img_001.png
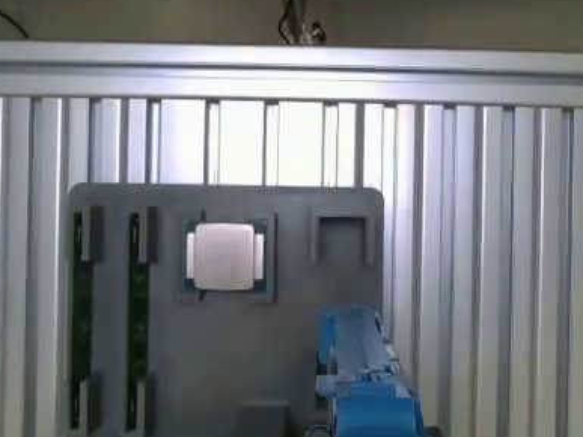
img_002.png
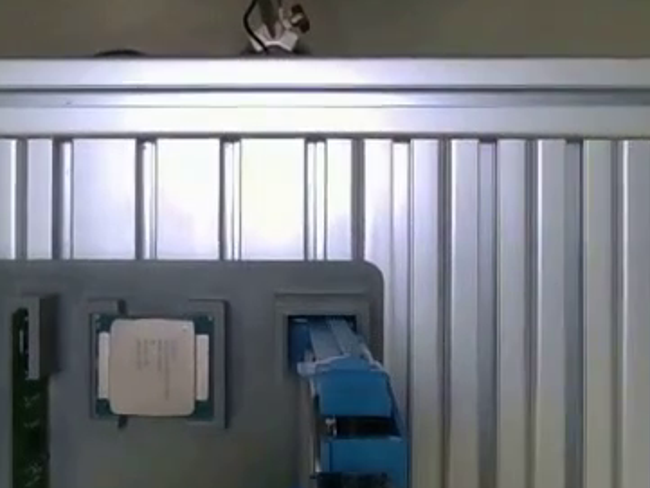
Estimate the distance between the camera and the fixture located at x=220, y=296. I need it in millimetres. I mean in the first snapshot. 387 millimeters
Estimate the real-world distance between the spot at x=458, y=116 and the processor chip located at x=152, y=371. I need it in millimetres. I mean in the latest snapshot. 179 millimeters
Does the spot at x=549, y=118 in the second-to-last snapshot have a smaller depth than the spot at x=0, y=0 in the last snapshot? Yes
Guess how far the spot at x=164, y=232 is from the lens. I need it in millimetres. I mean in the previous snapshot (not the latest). 387 millimeters
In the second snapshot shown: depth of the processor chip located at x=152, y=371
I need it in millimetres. 303 millimeters
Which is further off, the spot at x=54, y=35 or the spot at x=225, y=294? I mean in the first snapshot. The spot at x=54, y=35
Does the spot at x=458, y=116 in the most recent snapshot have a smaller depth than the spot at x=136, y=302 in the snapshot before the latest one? Yes
